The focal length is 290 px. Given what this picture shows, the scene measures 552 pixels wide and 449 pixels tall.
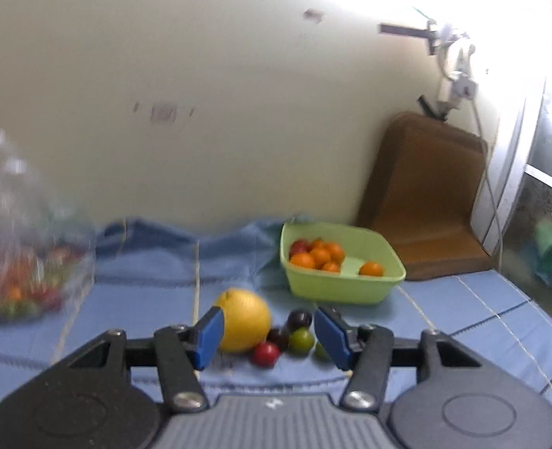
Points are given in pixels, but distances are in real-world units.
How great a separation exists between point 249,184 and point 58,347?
0.35 metres

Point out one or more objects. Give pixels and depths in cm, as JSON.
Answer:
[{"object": "yellow fruit", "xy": [245, 325], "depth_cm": 26.6}, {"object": "green bowl", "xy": [345, 286], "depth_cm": 35.9}, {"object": "blue cloth", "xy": [130, 309], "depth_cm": 31.5}]

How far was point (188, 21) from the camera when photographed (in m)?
0.31

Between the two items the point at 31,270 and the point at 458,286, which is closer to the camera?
the point at 31,270

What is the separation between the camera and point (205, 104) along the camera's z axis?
14.49 inches

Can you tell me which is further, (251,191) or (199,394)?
(251,191)

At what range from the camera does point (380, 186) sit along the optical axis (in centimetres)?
50.0

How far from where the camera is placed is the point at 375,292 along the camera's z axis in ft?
1.20

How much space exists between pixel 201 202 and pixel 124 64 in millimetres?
237

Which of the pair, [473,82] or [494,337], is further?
[473,82]

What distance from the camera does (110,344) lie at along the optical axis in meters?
0.08

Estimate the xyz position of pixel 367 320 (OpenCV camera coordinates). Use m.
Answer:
(0.121, 0.125, 0.358)

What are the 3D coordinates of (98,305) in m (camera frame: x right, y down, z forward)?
(-0.224, 0.098, 0.308)

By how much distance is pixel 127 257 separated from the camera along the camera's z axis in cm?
38.6

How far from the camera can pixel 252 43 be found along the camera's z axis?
0.35 metres

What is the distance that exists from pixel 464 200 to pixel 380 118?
1.067 ft

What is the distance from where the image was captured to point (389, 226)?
54.0 cm

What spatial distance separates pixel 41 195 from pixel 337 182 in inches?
17.49
